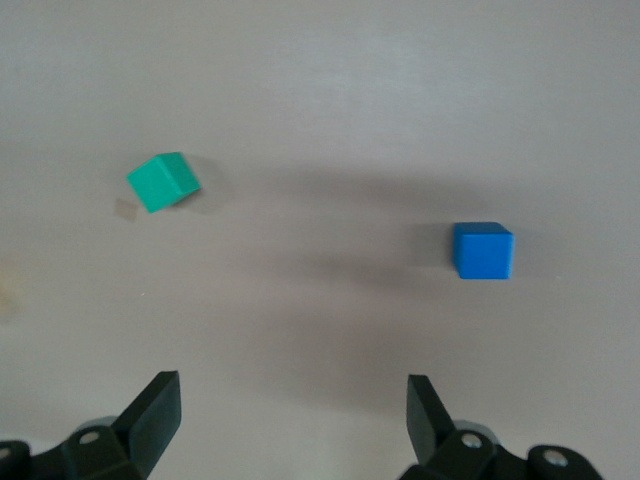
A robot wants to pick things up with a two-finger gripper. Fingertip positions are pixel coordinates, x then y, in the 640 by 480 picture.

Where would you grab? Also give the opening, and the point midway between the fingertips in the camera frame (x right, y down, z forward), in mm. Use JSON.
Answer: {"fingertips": [[474, 212], [476, 281]], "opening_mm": 78, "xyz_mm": [166, 7, 419]}

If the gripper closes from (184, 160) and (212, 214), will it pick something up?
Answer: No

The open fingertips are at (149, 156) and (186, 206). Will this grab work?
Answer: Yes

